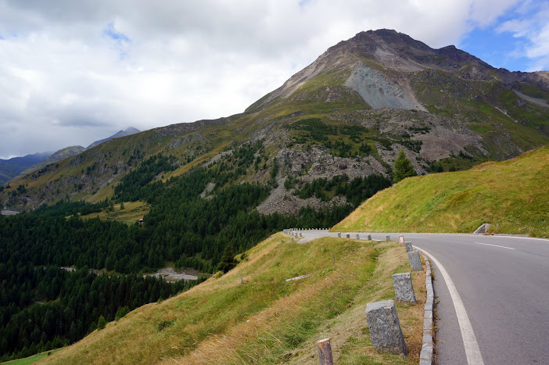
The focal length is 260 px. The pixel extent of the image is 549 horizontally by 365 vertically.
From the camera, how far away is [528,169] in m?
30.5

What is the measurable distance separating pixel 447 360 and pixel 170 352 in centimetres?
1970

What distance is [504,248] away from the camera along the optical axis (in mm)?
16297

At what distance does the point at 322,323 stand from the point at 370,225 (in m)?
40.3

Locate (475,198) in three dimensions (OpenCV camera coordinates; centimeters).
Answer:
(2318, 189, 2952)

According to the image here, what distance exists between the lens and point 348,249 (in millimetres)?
26172

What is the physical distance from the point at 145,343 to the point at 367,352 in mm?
22574

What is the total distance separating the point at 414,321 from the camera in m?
7.13

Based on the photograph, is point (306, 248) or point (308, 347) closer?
point (308, 347)

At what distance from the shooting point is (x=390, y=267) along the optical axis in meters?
14.9

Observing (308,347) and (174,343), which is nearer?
(308,347)

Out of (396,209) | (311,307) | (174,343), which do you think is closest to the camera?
(311,307)

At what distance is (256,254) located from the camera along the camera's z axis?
5119 cm

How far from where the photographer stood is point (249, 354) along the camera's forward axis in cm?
849

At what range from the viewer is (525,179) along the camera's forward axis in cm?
2808

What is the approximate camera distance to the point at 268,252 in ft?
135

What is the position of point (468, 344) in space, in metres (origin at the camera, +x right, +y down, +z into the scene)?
(4.35, 3.62, 5.74)

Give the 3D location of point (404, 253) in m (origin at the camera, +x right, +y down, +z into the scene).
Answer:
(8.72, 4.77, 17.17)

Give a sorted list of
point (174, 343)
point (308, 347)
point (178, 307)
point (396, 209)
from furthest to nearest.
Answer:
point (396, 209) → point (178, 307) → point (174, 343) → point (308, 347)

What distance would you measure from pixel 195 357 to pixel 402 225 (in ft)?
116

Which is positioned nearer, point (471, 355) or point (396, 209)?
point (471, 355)

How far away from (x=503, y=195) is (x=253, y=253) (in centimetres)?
4297

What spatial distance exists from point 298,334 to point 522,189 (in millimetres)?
30465
